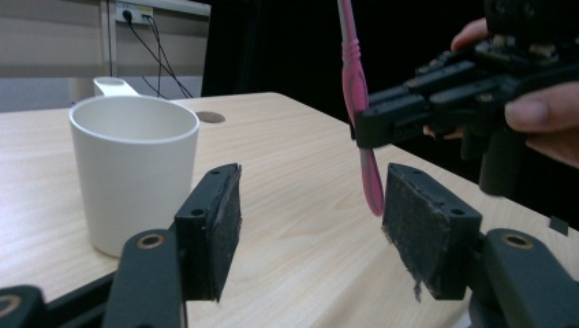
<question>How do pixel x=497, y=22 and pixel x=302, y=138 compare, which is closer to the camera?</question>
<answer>Pixel x=497, y=22</answer>
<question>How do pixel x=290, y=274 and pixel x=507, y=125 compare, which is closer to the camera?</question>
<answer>Pixel x=507, y=125</answer>
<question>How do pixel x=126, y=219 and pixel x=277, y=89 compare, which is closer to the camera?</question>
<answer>Pixel x=126, y=219</answer>
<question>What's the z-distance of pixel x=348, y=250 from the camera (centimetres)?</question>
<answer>About 26.9cm</answer>
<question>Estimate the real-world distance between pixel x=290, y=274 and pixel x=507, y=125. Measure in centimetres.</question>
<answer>About 17.3cm</answer>
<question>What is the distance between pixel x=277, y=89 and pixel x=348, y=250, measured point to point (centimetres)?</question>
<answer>About 125.1cm</answer>
